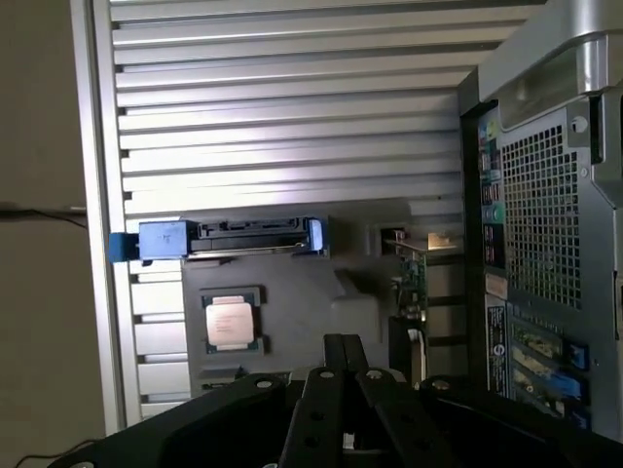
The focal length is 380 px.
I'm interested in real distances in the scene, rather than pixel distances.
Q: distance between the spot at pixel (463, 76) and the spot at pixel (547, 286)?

~20.6 cm

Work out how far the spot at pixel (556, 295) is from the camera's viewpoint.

~23.9 cm

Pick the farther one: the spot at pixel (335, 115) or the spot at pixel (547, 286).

the spot at pixel (335, 115)

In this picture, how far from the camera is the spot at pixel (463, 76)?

~34.9 cm

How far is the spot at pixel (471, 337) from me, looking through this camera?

~35.0 cm

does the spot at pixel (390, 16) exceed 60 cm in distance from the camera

no

